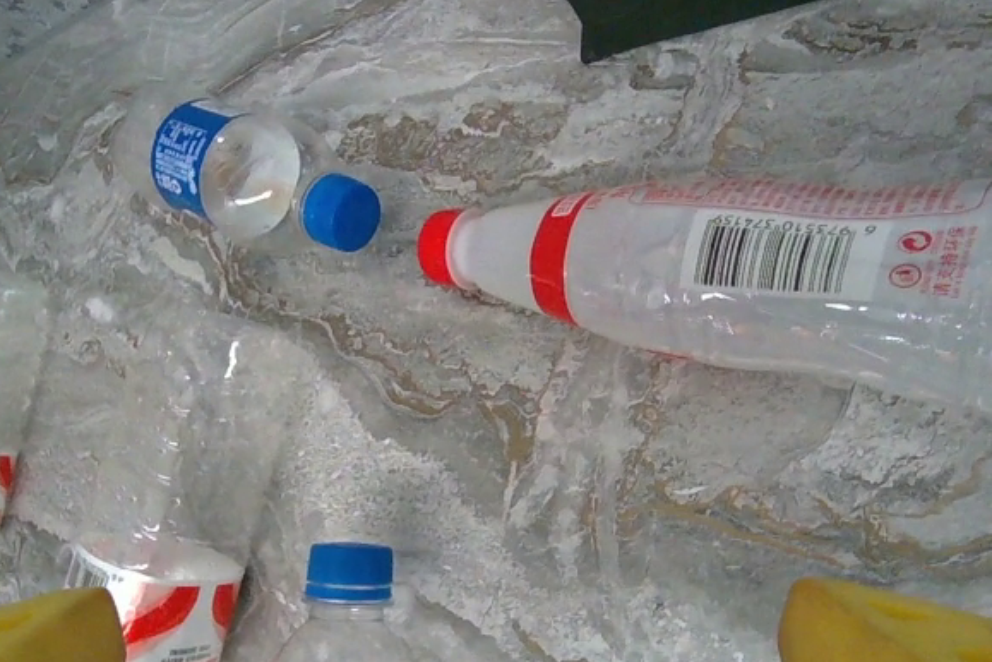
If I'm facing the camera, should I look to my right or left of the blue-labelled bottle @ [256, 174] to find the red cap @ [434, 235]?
Left.
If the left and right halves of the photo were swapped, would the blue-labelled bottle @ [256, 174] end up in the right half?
Yes.
